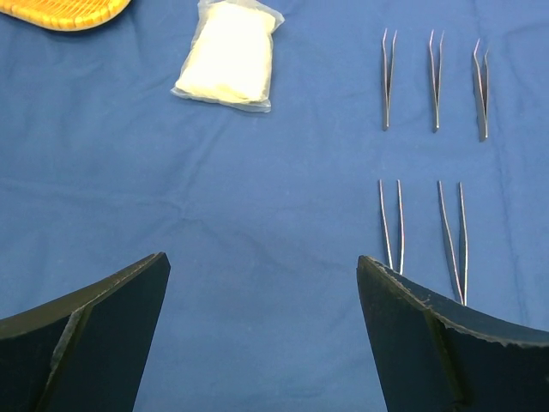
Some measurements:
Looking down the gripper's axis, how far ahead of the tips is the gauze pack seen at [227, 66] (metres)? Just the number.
0.220
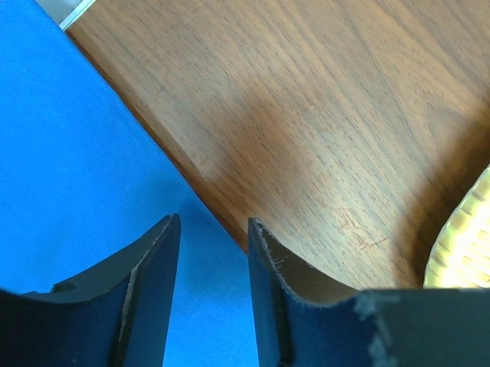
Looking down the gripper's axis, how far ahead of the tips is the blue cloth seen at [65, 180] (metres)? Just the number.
0.026
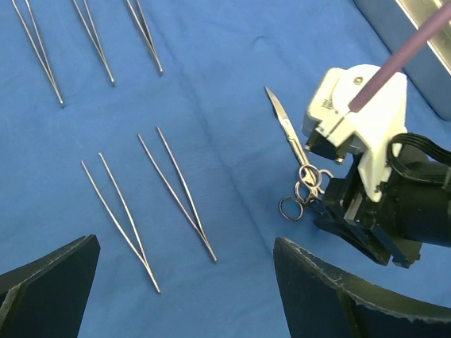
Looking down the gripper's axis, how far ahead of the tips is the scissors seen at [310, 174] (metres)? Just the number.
0.156
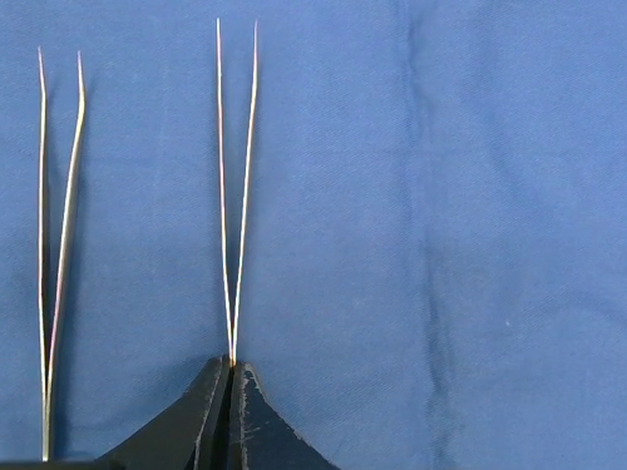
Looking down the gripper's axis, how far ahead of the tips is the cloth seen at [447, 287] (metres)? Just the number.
0.024
